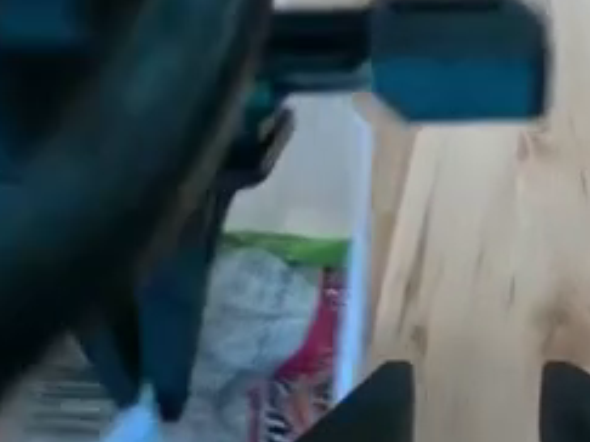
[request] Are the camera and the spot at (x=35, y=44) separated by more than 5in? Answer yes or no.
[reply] no
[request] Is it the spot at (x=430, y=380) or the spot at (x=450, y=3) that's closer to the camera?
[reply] the spot at (x=450, y=3)
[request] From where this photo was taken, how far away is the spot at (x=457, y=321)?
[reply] 10.3in
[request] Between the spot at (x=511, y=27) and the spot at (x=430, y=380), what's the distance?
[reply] 5.5in
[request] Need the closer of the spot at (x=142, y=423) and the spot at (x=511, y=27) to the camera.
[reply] the spot at (x=511, y=27)
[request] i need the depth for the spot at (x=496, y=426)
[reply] 9.1in
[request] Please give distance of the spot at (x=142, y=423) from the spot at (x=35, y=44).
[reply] 5.1in
